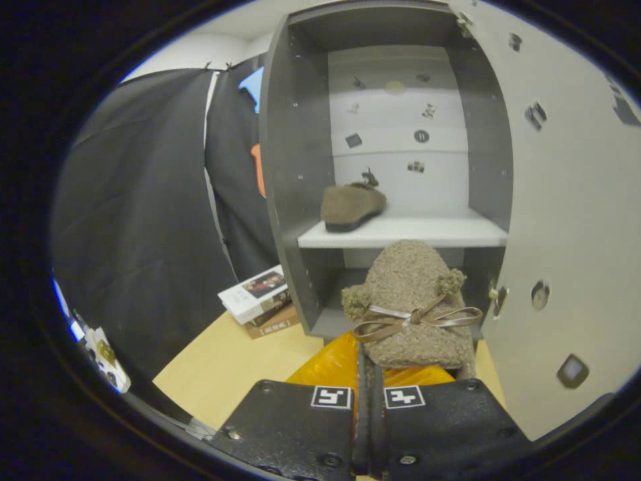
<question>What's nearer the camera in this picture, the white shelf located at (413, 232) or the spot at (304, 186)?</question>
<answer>The white shelf located at (413, 232).</answer>
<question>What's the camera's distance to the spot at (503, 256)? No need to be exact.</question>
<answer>246 mm.</answer>
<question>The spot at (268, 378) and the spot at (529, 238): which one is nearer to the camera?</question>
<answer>The spot at (529, 238).</answer>
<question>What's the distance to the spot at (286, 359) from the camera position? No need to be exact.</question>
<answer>467 mm.</answer>
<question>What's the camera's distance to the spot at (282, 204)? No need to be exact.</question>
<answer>338 mm.</answer>
